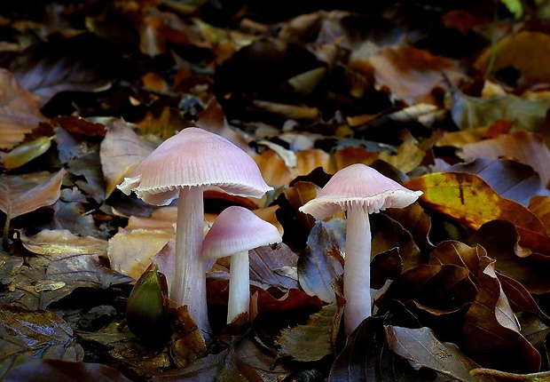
| depth at the fallen leaf at column 497, row 329 (inches) | 10.9 |
| distance from camera to the mushroom stem at column 191, row 256 (inches) | 11.4 |
| closer to camera (point column 505, row 187 vs the mushroom at column 189, row 186) | mushroom at column 189, row 186 |
| depth at point column 183, row 242 (inches) | 11.4 |
| point column 298, row 198 depth (from camera) (inches) | 14.1 |
| lens-to-point column 0, row 244 distance (inches) | 12.9 |
